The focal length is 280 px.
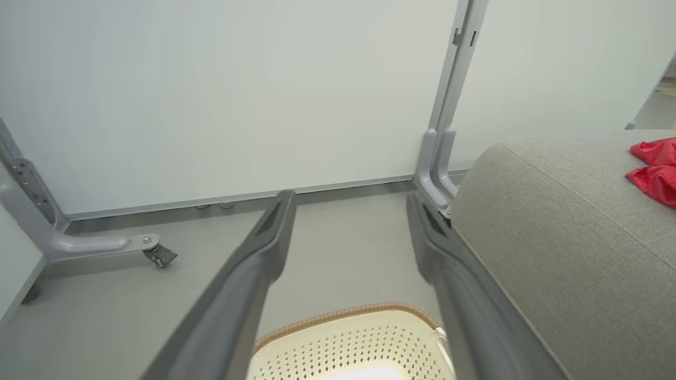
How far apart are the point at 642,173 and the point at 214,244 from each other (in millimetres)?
850

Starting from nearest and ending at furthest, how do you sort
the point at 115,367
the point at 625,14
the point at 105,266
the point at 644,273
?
1. the point at 644,273
2. the point at 115,367
3. the point at 105,266
4. the point at 625,14

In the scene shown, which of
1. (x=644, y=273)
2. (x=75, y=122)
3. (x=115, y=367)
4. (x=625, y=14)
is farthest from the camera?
(x=625, y=14)

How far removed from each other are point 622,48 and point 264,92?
1.120 m

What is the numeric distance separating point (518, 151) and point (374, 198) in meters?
0.459

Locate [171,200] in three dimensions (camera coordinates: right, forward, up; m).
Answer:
(-0.420, 0.697, -0.026)

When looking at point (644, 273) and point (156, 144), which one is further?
point (156, 144)

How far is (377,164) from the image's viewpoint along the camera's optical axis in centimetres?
81.8

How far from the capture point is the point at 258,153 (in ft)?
2.264

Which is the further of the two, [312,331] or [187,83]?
[187,83]

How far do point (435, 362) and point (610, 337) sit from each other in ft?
0.751

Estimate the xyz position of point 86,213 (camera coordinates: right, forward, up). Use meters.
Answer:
(-0.609, 0.654, -0.058)

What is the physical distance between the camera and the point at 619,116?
1.000 meters

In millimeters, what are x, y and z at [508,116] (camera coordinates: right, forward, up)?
(537, 847, 230)

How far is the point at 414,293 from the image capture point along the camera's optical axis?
62.3 cm

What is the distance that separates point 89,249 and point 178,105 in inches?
13.95

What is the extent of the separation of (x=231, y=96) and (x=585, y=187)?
670mm

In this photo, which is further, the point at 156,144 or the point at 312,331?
the point at 156,144

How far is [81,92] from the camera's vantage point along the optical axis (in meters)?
0.511

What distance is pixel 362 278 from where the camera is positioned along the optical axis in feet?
2.128

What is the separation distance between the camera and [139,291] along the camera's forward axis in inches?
23.13

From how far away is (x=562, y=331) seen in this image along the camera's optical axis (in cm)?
39.3

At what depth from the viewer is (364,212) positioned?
2.740ft
